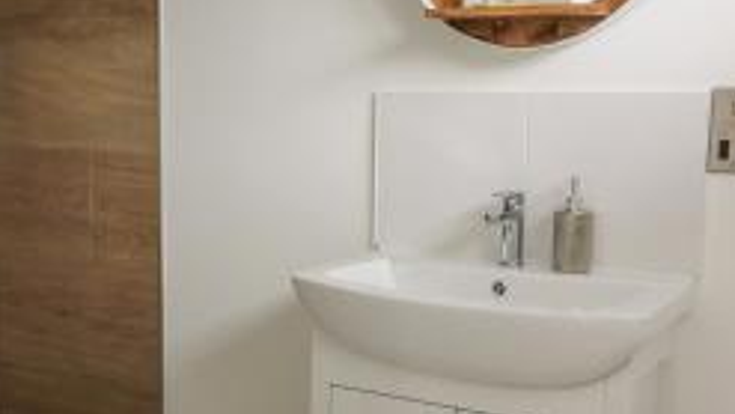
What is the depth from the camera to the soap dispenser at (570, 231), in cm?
204.5
